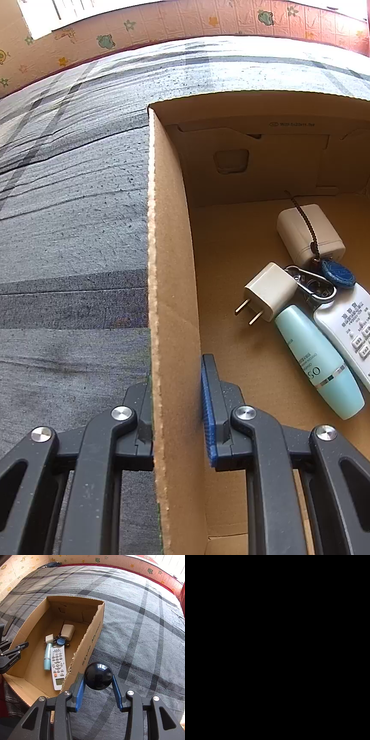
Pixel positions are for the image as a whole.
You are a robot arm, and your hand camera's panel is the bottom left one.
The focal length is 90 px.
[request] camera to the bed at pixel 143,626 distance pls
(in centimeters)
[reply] ~30.8 centimeters
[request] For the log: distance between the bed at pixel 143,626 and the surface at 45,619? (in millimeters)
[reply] ~387 millimeters
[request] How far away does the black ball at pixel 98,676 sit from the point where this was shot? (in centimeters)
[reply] ~9.8 centimeters
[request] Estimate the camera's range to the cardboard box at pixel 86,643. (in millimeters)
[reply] ~178 millimeters
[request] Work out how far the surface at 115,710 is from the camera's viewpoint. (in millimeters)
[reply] ~195 millimeters
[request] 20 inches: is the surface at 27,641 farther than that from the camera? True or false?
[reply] false
